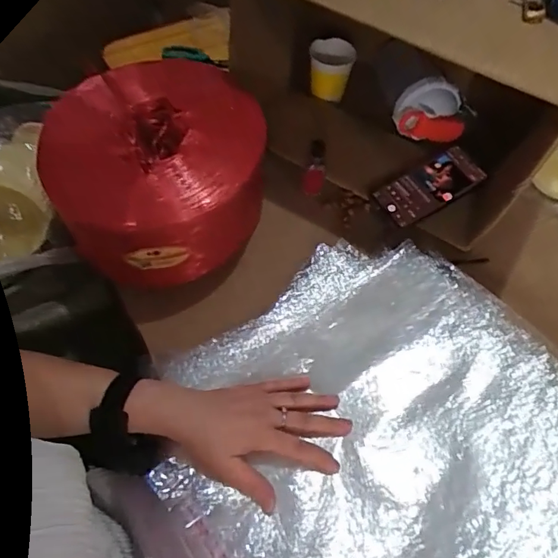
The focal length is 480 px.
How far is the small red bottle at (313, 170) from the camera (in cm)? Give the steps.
Edges: (322, 139), (309, 195)
True span ≈ 7.6 cm
Span in the image = √((322 − 309)² + (195 − 139)²) = 57 px
Depth = focal length × true span ÷ span in the image = 480 × 7.6 ÷ 57 = 64.0 cm
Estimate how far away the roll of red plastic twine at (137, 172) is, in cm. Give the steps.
Edges: (37, 172), (260, 172)
True span ≈ 28.9 cm
Span in the image = 260 − 37 = 223 px
Depth = focal length × true span ÷ span in the image = 480 × 28.9 ÷ 223 = 62.2 cm
